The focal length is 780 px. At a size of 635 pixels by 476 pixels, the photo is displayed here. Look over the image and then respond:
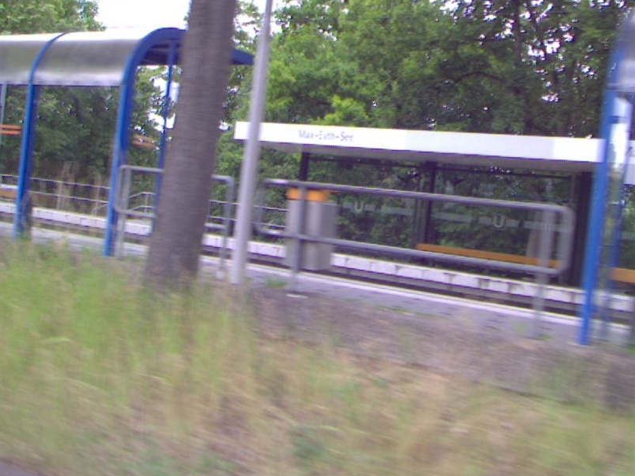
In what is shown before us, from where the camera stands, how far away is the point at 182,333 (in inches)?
186

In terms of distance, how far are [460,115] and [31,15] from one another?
20.4 meters

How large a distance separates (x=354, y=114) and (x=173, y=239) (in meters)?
19.2

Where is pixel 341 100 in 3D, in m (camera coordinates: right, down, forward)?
(0.81, -4.35, 25.42)

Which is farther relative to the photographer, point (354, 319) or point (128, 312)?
point (354, 319)

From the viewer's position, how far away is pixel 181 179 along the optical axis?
544 centimetres

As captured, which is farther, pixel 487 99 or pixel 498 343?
pixel 487 99

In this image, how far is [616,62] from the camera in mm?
5337

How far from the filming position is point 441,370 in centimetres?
542

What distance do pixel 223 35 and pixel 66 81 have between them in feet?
11.8

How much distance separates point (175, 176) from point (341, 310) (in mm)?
1613

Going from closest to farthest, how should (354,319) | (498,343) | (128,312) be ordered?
(128,312), (498,343), (354,319)

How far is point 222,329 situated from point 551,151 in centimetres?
1164

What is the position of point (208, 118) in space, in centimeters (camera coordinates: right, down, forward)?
(-76, -81, 547)

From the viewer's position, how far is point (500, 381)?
527cm

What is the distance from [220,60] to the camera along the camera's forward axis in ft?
18.0

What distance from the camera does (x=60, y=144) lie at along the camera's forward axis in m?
34.2

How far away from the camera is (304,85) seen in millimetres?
25549

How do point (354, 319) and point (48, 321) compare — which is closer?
point (48, 321)

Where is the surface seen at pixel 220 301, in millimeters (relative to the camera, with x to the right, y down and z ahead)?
(-721, 464, 5857)

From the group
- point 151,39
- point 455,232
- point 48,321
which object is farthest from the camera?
point 455,232

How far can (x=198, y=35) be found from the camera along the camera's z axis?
17.7 ft

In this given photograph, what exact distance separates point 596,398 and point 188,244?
9.53 feet
